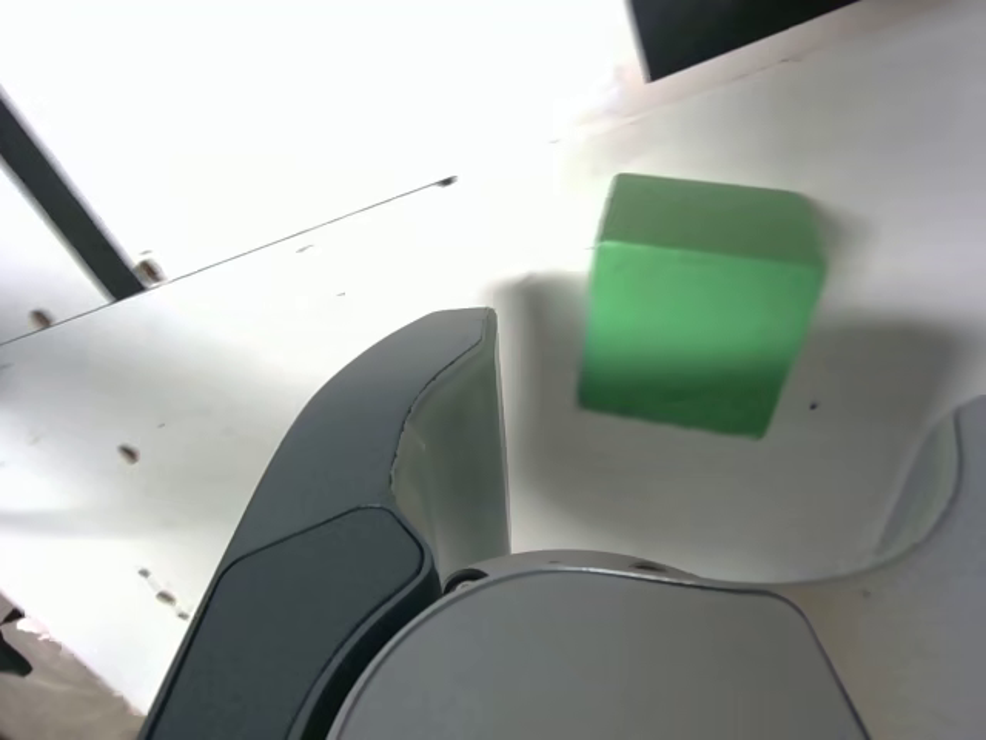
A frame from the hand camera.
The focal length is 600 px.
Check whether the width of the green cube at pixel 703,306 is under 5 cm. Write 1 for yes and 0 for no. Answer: 1
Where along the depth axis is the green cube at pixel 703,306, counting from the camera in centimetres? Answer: 11 cm
